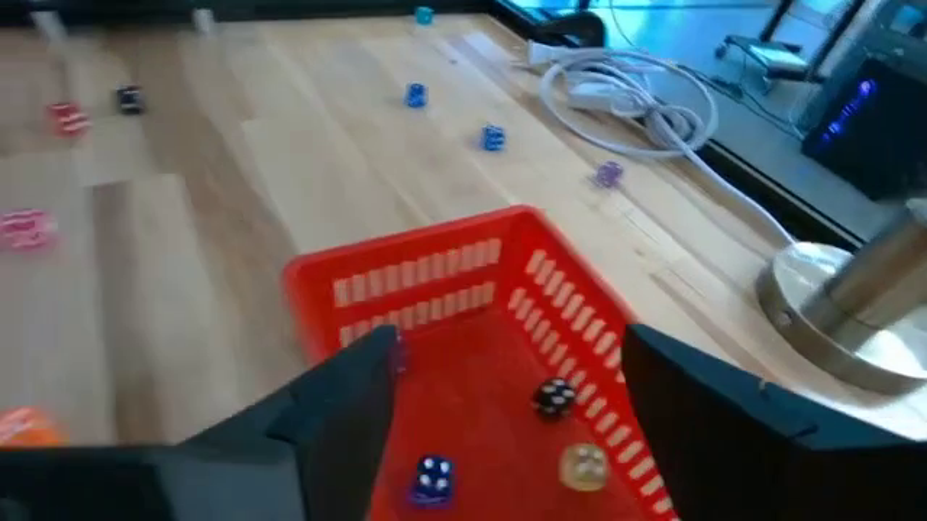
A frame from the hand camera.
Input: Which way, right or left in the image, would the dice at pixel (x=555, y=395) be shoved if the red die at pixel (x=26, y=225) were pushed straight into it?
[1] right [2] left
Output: 1
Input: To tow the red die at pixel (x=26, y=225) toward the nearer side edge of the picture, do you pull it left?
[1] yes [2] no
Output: 1
